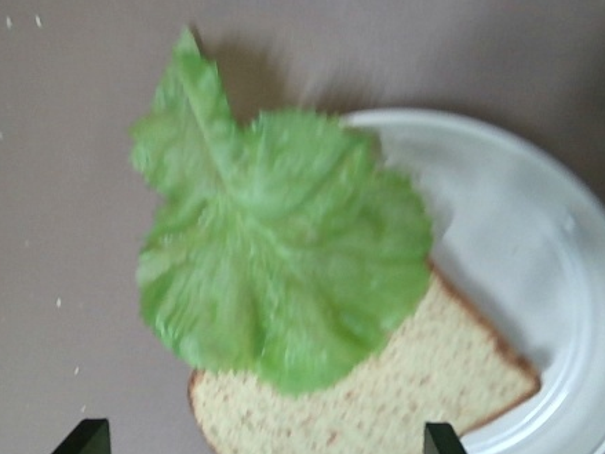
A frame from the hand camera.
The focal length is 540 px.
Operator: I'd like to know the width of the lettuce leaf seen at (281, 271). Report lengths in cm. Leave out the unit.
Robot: 14.2
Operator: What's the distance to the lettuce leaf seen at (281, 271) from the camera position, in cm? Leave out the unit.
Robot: 23.0
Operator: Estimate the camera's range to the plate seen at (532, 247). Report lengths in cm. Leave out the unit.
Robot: 22.5
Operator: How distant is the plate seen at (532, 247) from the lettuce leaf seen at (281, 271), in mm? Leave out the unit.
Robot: 107
